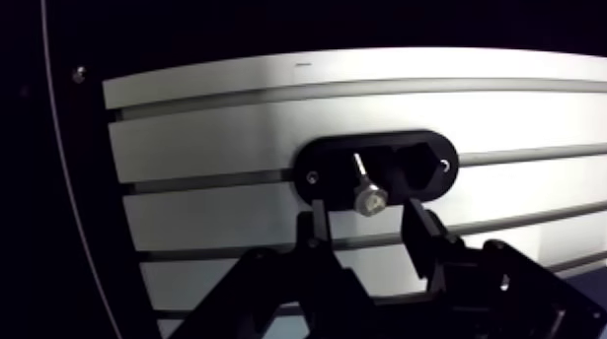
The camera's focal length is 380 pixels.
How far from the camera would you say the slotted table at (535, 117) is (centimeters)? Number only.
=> 22.8
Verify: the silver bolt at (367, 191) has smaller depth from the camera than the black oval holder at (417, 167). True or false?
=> true
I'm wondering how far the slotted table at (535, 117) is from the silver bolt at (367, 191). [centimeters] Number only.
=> 14.6
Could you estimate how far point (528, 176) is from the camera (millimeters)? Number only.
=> 238
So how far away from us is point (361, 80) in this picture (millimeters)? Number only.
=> 224
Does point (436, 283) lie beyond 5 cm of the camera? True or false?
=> true
